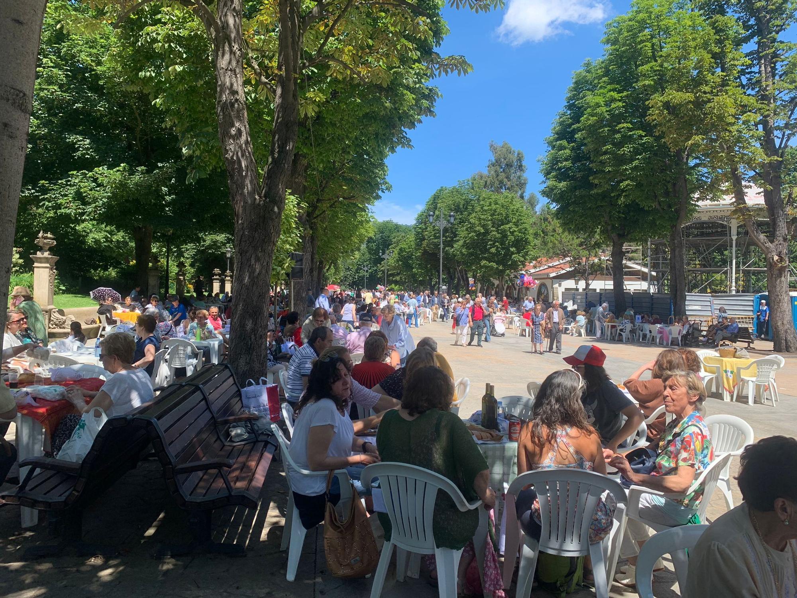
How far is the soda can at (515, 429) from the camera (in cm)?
419.5
